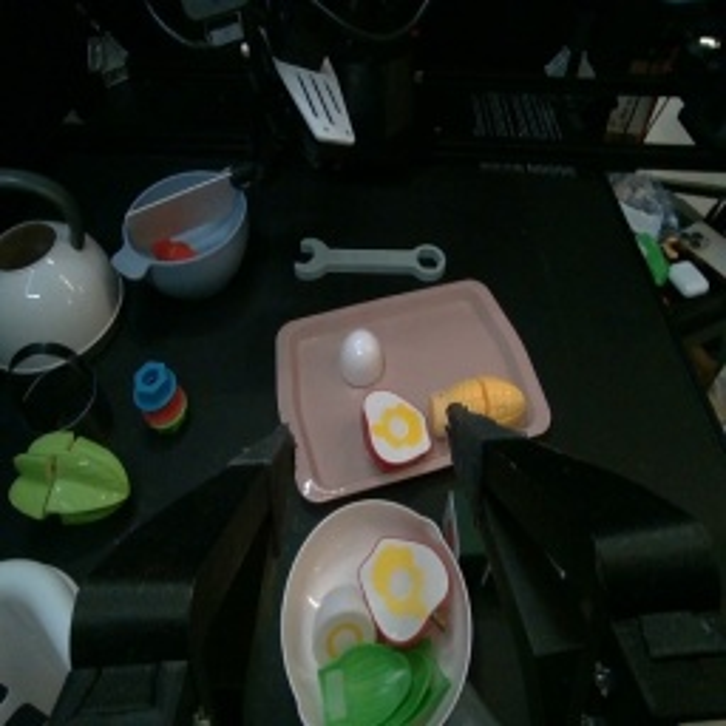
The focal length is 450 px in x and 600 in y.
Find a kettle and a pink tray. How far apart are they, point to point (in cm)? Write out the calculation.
Kettle: at (43, 270), depth ≈ 39.0 cm
Pink tray: at (321, 404), depth ≈ 39.9 cm
Gap in the image plane ≈ 26.2 cm
Depth gap = 39.9 − 39.0 = 0.9 cm
Distance = √(gap in the image plane² + depth gap²) = √(26.2² + 0.9²) = 26.2 cm
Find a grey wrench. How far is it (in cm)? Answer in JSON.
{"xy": [370, 262], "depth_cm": 48.5}
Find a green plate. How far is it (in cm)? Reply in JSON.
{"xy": [367, 684], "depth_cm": 24.3}
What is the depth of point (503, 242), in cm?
51.4
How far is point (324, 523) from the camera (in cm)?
30.8
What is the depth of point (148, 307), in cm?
46.2
